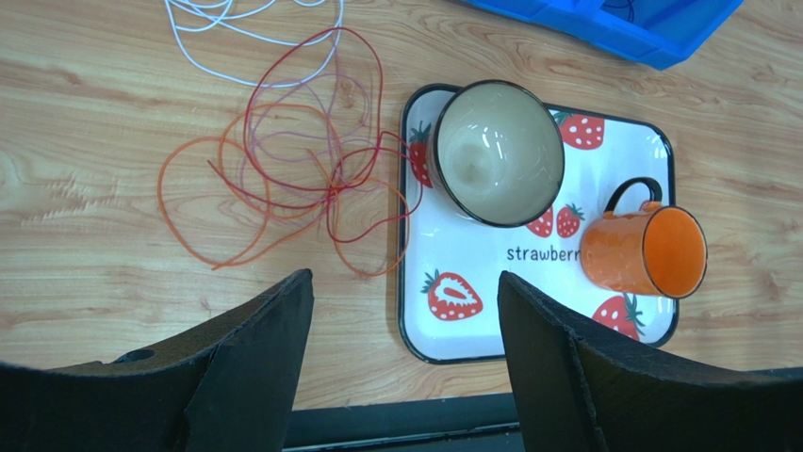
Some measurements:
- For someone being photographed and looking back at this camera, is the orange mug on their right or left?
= left
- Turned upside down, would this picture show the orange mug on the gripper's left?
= yes
